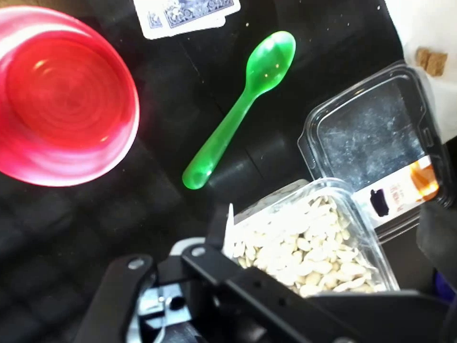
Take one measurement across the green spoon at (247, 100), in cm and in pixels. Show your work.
Real size ≈ 16.1 cm
Edges: (197, 189), (287, 31)
Size in pixels = √((287 - 197)² + (189 - 31)²) = 182 px
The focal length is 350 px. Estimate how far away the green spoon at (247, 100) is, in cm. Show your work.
Distance from the camera = focal length · real size / size in pixels = 350 · 16.1 / 182 = 31.0 cm
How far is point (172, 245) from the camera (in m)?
0.35
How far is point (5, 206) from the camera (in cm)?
30.6
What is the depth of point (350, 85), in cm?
32.2
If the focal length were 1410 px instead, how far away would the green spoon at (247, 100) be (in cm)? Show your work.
Distance from the camera = focal length · real size / size in pixels = 1410 · 16.1 / 182 = 124.7 cm
